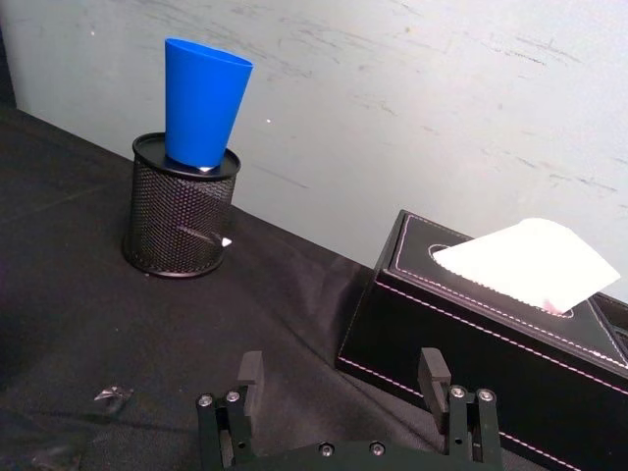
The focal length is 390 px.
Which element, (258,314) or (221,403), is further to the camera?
(258,314)

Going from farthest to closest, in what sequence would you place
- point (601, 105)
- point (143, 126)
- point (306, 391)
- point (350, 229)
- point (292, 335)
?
point (143, 126) > point (350, 229) > point (601, 105) > point (292, 335) > point (306, 391)

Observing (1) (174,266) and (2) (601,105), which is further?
(2) (601,105)

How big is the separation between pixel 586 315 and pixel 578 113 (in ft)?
1.262

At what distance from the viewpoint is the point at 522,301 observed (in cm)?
26.7

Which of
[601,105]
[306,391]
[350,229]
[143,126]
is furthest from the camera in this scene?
[143,126]

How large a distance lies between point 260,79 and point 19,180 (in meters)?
0.418

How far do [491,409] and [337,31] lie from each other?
0.605 meters

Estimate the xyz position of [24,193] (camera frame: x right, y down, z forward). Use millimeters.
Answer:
(-272, -40, 360)

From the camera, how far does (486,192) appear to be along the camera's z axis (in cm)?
61.4

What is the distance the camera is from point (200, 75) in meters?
0.257

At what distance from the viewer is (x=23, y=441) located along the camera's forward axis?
18.7 centimetres

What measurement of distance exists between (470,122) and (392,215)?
19.5 centimetres

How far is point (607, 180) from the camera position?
551 mm

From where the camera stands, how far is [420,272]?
0.834ft

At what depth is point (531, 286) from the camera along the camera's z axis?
0.266 meters

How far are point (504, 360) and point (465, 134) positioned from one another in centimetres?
44.0

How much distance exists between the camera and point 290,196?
0.739m

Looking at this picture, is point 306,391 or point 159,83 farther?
point 159,83

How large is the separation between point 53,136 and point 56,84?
471 millimetres

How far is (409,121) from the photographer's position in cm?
61.3

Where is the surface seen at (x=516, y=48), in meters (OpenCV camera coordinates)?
(0.282, -0.260, 0.530)

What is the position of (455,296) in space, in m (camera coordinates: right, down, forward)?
(0.088, 0.038, 0.238)
